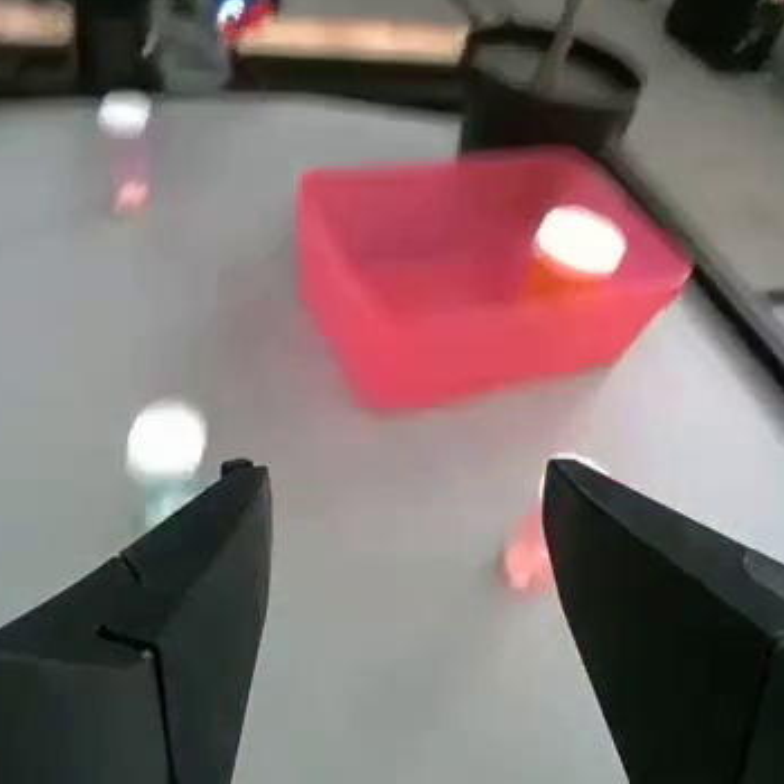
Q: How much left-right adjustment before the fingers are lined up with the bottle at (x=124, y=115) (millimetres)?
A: My estimate is 144 millimetres to the left.
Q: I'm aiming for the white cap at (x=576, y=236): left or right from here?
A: Should be right.
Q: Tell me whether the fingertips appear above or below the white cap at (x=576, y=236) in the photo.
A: The fingertips appear below the white cap at (x=576, y=236) in the photo.
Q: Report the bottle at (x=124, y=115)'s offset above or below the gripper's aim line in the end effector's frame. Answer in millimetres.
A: You'd move 49 millimetres up.
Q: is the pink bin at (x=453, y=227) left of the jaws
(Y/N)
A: N.
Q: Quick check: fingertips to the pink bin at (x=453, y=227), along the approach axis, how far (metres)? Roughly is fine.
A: 0.34 metres along the approach axis.
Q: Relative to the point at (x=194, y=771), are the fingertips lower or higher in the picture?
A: The fingertips are higher in the picture.
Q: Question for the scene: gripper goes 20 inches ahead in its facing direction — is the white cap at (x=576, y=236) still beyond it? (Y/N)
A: N.
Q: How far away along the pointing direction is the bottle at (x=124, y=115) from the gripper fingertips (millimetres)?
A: Around 340 millimetres to go.
